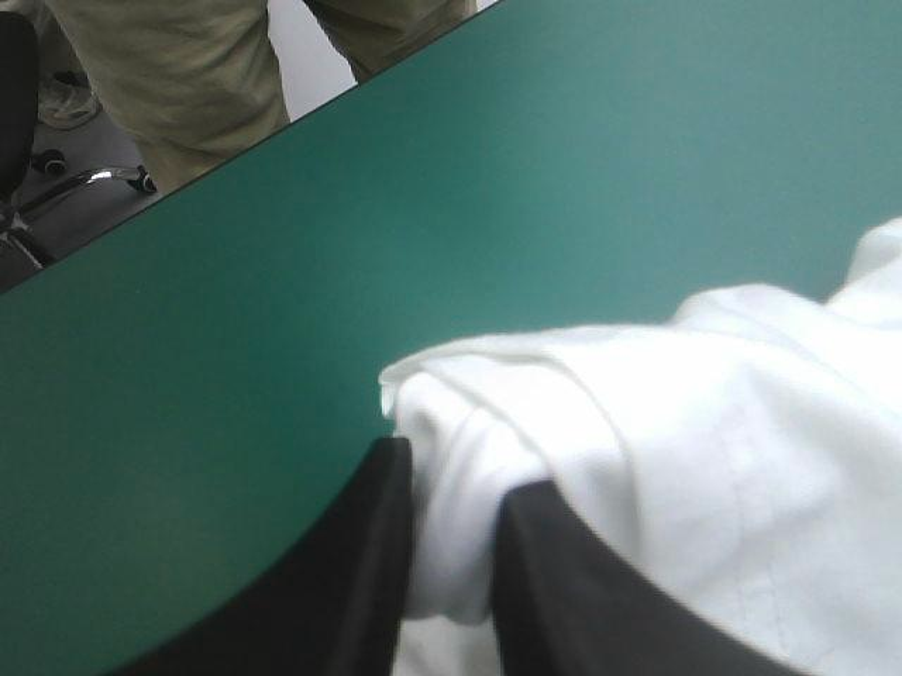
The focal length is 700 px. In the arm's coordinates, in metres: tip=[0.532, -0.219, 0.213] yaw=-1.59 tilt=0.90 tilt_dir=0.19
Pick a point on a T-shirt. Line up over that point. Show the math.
T-shirt: at (592, 421)
Spot straight below the gripper: (454, 486)
Offset right in the image ≈ 0.026 m
Offset up in the image ≈ 0.004 m
Image right, in the arm's axes = (cos(yaw), sin(yaw)) = (cos(-1.59), sin(-1.59)) = (-0.019, -1.000)
Image up, in the arm's axes = (-sin(yaw), cos(yaw)) = (1.000, -0.019)
Move = offset right × image right + offset up × image up = 0.026 × (-0.019, -1.000) + 0.004 × (1.000, -0.019) = (0.004, -0.026) m
New position = tip + move = (0.532, -0.219) + (0.004, -0.026) = (0.536, -0.245) m
Length of the move = √(0.004² + (-0.026)²) = 0.026 m
Already lined up (within 0.02 m)? 0.026 ≥ 0.02, so no
